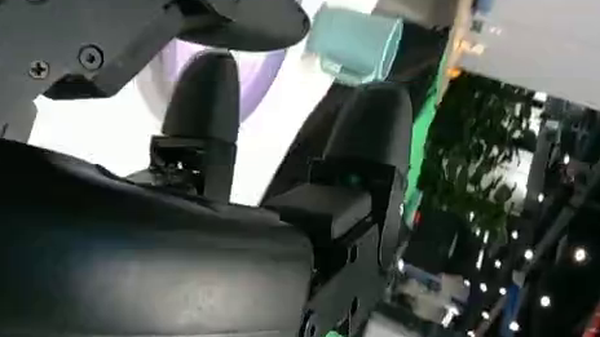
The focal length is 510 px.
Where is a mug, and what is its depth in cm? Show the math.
Location: (356, 44)
Opposite edges: (346, 83), (359, 13)
Size in the image = √((359 - 346)² + (83 - 13)²) = 71 px
True size ≈ 8.6 cm
Depth = focal length × true size / size in the image = 510 × 8.6 / 71 = 61.8 cm
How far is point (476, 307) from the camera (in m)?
5.52
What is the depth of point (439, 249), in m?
3.20
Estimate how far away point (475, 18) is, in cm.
227.8
